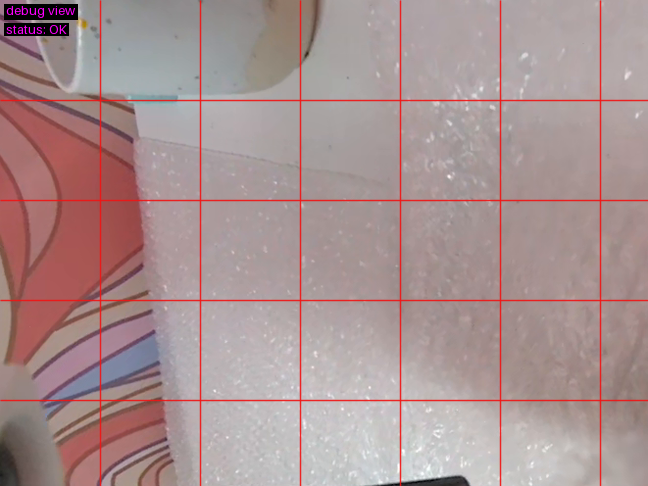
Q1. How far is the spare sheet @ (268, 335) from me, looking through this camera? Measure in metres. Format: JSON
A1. {"result_m": 0.438}

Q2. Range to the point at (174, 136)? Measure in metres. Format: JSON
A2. {"result_m": 0.543}

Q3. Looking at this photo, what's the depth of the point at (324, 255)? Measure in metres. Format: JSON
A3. {"result_m": 0.352}

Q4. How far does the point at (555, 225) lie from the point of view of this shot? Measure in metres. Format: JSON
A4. {"result_m": 0.202}

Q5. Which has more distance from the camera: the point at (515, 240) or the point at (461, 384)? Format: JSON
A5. {"result": "point at (461, 384)"}

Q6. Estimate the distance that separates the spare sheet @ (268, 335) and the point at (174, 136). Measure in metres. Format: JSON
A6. {"result_m": 0.174}

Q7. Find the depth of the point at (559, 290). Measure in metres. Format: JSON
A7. {"result_m": 0.203}

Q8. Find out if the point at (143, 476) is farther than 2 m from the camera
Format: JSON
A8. {"result": false}

